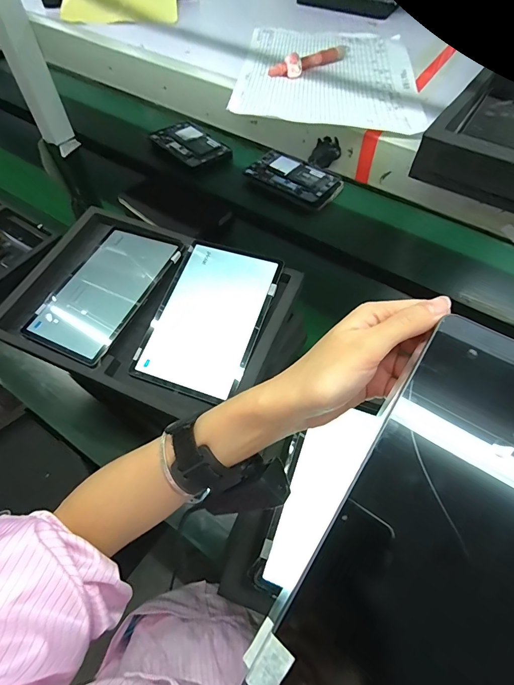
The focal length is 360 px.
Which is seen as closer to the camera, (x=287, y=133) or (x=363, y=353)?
(x=363, y=353)

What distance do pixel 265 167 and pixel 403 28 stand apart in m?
0.63

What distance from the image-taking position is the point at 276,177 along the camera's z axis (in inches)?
44.12

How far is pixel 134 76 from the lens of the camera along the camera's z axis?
492 millimetres

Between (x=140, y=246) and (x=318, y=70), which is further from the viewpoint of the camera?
(x=140, y=246)

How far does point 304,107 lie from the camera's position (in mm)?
389

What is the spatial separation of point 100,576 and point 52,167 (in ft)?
2.38

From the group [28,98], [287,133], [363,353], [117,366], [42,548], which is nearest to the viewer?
[363,353]

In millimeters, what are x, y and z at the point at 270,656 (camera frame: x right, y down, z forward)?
(6, 134, 153)

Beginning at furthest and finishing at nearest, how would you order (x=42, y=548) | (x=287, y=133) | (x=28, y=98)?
(x=28, y=98)
(x=287, y=133)
(x=42, y=548)

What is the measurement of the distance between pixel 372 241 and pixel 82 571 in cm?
116.3

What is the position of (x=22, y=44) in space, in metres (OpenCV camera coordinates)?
(-0.363, -0.461, 0.551)

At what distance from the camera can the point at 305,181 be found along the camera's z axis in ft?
3.64

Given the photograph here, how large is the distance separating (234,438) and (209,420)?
2.2 centimetres

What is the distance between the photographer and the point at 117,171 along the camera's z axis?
983mm

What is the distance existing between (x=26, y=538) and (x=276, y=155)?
4.101 ft

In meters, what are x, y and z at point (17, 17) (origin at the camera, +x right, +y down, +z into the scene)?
(-0.354, -0.480, 0.526)

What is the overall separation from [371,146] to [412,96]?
4.89 inches

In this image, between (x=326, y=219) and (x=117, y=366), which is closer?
(x=117, y=366)

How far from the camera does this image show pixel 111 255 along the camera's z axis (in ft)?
2.10

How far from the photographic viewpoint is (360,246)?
1.18 meters

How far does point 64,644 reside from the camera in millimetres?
205

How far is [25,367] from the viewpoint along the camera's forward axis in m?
0.73
